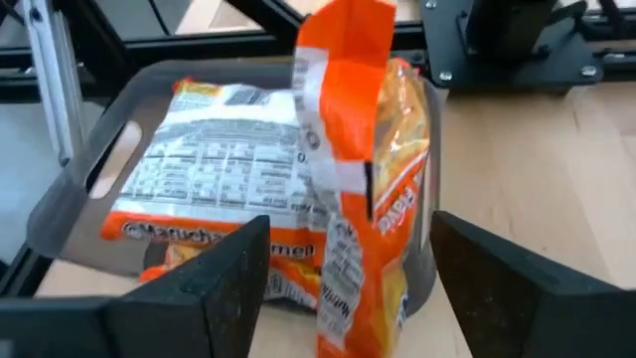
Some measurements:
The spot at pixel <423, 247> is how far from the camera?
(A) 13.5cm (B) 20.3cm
B
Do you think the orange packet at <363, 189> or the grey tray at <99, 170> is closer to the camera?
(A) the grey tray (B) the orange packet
B
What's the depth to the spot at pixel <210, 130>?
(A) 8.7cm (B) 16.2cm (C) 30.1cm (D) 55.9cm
B
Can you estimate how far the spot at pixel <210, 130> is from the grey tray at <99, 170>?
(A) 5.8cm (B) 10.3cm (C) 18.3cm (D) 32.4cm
C
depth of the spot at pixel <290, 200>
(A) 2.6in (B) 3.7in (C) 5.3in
C
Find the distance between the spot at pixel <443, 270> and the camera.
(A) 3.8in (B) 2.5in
A
